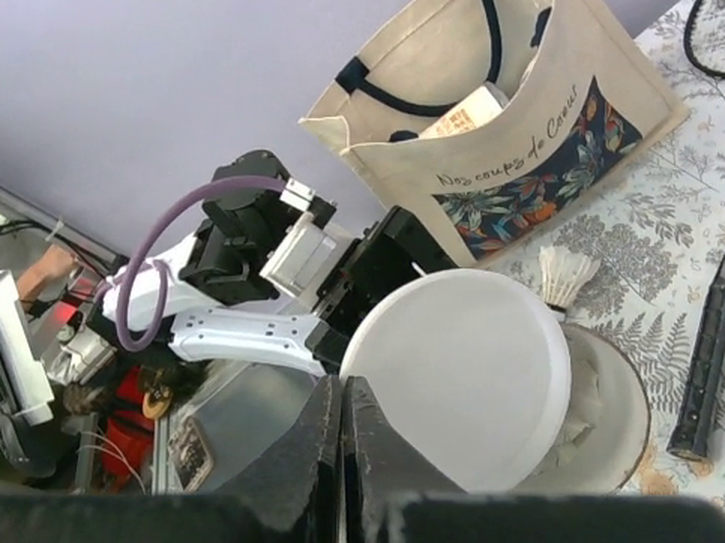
The real-world distance between point (622, 153) and point (227, 278) is approximately 460 millimetres.
Along the camera's viewing axis, point (661, 14) is 806 millimetres out.
Point (234, 459) has a depth from the camera of 901 millimetres.
distance from point (168, 281) to point (312, 278) is roughly 224 millimetres
